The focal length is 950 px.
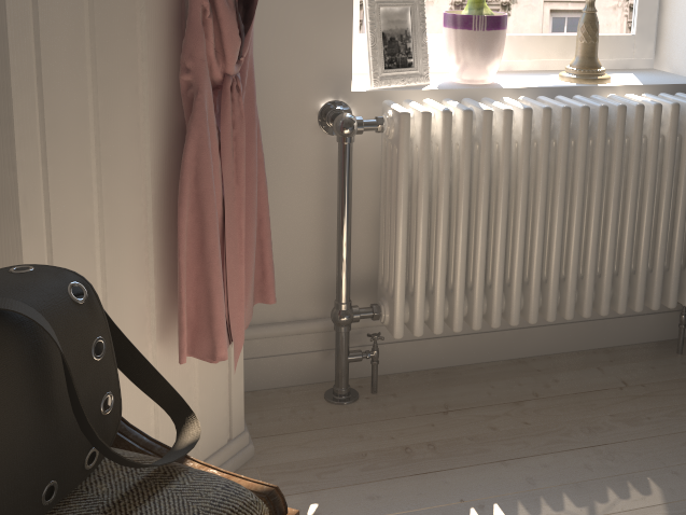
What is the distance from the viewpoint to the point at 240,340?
70.5 inches

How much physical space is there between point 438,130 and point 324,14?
1.16 ft

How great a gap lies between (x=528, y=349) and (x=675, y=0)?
1.01 m

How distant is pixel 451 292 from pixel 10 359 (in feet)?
4.60

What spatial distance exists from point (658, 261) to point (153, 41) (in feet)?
4.42

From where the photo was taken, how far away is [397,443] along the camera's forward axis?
6.71 ft

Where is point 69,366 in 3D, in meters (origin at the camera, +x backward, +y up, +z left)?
(-0.96, -0.10, 0.26)

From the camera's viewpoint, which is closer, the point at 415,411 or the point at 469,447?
the point at 469,447

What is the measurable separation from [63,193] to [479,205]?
976mm

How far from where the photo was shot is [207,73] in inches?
61.1

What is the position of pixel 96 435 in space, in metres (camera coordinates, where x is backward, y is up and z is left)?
(-0.93, -0.17, 0.23)

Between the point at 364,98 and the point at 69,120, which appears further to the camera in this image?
the point at 364,98

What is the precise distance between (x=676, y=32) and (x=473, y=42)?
660 mm

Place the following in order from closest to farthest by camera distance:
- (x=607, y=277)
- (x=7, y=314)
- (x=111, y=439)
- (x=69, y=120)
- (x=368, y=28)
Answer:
1. (x=7, y=314)
2. (x=111, y=439)
3. (x=69, y=120)
4. (x=368, y=28)
5. (x=607, y=277)

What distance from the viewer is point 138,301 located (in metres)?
1.62

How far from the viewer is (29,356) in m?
0.90

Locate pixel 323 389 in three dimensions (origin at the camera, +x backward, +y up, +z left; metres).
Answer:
(-2.27, -0.31, 0.04)

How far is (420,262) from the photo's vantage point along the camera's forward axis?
2100 mm

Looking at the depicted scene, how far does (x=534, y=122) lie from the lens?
2103mm

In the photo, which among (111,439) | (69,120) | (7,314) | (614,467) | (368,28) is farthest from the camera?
(368,28)

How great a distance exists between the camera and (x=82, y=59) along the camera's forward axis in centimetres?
141

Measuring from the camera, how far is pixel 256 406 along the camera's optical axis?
7.21ft

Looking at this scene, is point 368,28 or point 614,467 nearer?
point 614,467
